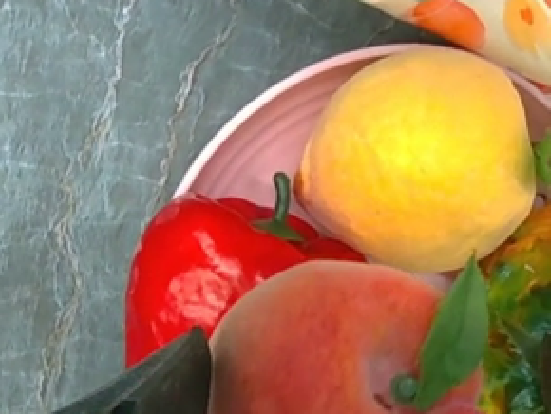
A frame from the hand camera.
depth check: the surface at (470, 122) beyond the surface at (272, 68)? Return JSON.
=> {"estimate": false}
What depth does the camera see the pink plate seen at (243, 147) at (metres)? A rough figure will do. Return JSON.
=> {"estimate_m": 0.26}
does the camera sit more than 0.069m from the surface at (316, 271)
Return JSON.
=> {"estimate": true}
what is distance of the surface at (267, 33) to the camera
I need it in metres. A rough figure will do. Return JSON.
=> {"estimate_m": 0.27}
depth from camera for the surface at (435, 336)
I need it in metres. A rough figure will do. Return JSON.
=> {"estimate_m": 0.14}
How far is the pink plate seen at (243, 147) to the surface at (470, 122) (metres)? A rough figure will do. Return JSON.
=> {"estimate_m": 0.08}
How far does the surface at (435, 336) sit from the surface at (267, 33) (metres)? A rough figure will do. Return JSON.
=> {"estimate_m": 0.16}
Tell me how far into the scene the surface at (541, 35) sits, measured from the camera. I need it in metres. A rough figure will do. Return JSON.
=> {"estimate_m": 0.25}
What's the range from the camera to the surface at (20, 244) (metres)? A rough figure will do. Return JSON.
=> {"estimate_m": 0.26}
